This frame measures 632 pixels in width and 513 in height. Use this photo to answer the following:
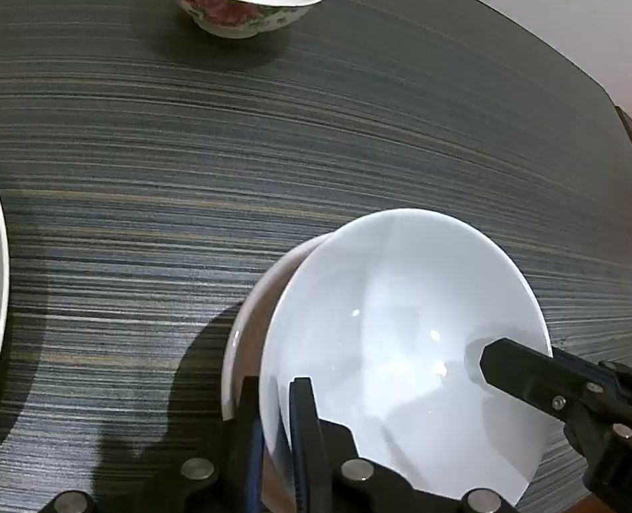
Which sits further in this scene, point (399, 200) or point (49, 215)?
point (399, 200)

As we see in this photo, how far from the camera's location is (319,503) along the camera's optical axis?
67 millimetres

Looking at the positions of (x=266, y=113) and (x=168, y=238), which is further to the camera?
(x=266, y=113)

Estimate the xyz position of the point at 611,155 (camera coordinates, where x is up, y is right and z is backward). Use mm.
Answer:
(156, 446, -485)

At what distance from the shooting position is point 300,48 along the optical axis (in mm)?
267

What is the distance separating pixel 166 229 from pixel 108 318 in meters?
0.050

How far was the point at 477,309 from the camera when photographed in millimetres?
152

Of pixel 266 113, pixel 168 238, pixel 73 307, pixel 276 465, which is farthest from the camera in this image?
pixel 266 113

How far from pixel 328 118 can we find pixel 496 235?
146 millimetres

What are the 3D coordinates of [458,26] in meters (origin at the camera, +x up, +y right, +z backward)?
(0.263, 0.168, -0.396)

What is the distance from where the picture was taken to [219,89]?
225mm

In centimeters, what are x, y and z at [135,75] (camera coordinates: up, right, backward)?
(10.7, -10.2, -20.5)

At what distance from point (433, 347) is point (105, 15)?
0.911 feet

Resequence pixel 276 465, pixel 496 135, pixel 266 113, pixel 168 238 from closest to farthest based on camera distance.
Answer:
1. pixel 276 465
2. pixel 168 238
3. pixel 266 113
4. pixel 496 135

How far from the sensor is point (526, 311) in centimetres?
14.4

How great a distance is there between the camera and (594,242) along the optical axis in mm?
355

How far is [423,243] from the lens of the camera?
140mm

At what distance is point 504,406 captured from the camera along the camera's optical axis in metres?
0.144

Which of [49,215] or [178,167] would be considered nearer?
[49,215]

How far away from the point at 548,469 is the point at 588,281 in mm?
179

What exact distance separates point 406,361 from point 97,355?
127 millimetres

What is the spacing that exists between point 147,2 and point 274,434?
28.3cm

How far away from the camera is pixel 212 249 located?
189 mm
